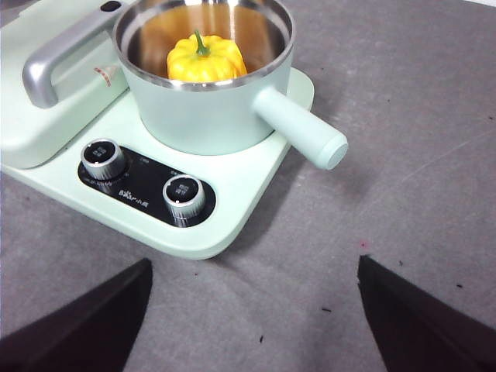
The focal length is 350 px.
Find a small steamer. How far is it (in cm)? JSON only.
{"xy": [210, 108], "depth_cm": 28.2}
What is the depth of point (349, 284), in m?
0.319
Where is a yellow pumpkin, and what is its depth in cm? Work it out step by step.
Pixel: (205, 59)
Opposite edges: (166, 59), (240, 54)
Size in the image = sqrt((240 - 166)^2 + (59 - 54)^2) = 74 px
Physical size: about 7.3 cm
Distance from the camera = focal length * physical size / size in the image = 350 * 7.3 / 74 = 34.5 cm
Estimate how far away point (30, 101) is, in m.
0.321
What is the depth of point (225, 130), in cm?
30.5
